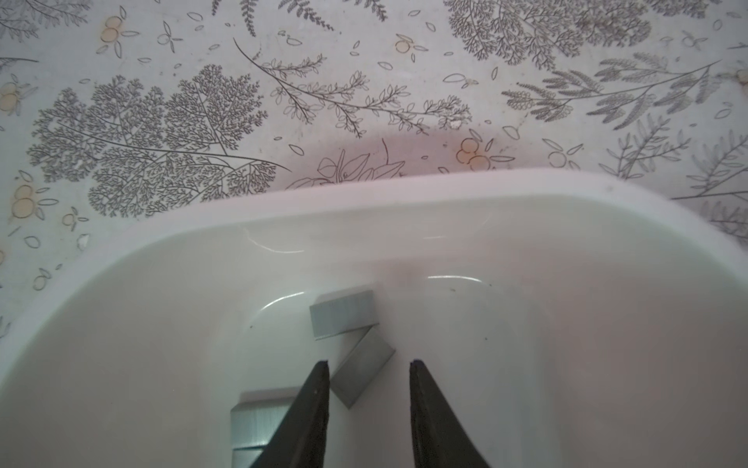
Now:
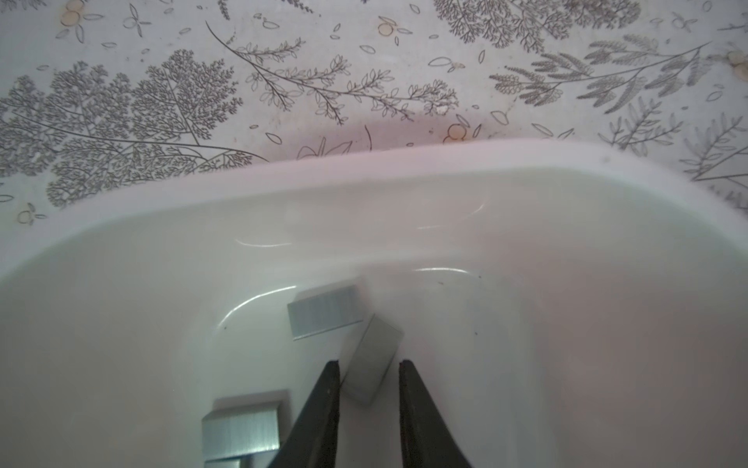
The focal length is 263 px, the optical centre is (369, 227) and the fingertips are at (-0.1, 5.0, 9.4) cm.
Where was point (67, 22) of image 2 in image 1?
[106, 38]
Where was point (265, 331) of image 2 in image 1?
[288, 331]
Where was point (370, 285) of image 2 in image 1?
[387, 290]
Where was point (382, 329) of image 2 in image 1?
[397, 331]
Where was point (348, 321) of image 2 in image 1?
[366, 323]
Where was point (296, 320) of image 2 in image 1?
[317, 322]
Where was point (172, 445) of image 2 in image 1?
[204, 433]
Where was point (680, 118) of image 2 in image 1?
[688, 135]
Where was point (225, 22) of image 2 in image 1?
[252, 39]
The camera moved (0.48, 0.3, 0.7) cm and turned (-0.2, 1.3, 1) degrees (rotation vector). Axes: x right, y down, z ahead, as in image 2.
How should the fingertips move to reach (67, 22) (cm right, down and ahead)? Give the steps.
In image 1: (106, 38)
Lens distortion: small
Corrected for the turn = (106, 38) rotated by (0.2, -1.3, -1) degrees = (90, 37)
Disparity in x = 90 − 67 = 23 px
Pixels from centre = 90 − 369 = -279 px
Depth = (focal length × move right − pixels from centre × move ahead) ÷ disparity = (263 × 0.48 − (-279) × 0.7) ÷ 23 = (126.24 − (-195.3)) ÷ 23 = 321.54 ÷ 23 = 14.0 cm
Right of the camera ≈ -16.2 cm
Down from the camera ≈ -10.3 cm
Offset = (right, down, depth) − fingertips = (-16.2, -10.3, 14.0) − (-0.1, 5.0, 9.4) = (-16.1, -15.3, 4.6) cm
Is that point where the fingertips would close? no
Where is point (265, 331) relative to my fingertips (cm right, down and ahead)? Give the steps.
In image 1: (288, 331)
Lens distortion: small
Corrected for the turn = (288, 331) rotated by (0.2, -1.3, -1) degrees = (283, 332)
Disparity in x = 283 − 265 = 18 px
Pixels from centre = 283 − 369 = -86 px
Depth = (focal length × move right − pixels from centre × move ahead) ÷ disparity = (263 × 0.48 − (-86) × 0.7) ÷ 18 = (126.24 − (-60.2)) ÷ 18 = 186.44 ÷ 18 = 10.4 cm
Right of the camera ≈ -4.1 cm
Down from the camera ≈ 3.8 cm
Offset = (right, down, depth) − fingertips = (-4.1, 3.8, 10.4) − (-0.1, 5.0, 9.4) = (-4.0, -1.2, 1.0) cm
Is that point where the fingertips would close? maybe
